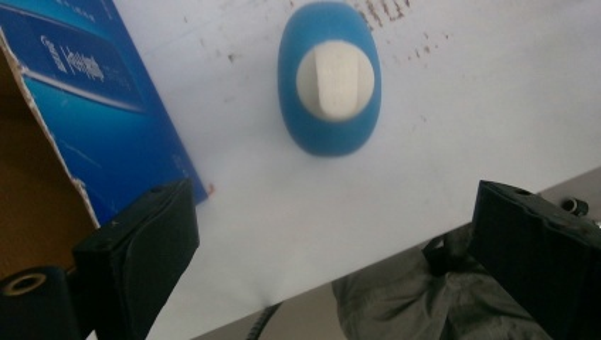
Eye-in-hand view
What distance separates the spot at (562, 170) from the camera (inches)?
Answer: 12.6 in
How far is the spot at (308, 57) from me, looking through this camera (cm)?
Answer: 13.1 cm
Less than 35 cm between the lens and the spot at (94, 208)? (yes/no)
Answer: yes
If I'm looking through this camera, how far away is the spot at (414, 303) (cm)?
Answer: 45.9 cm
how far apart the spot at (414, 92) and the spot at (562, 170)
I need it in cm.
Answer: 17.8 cm
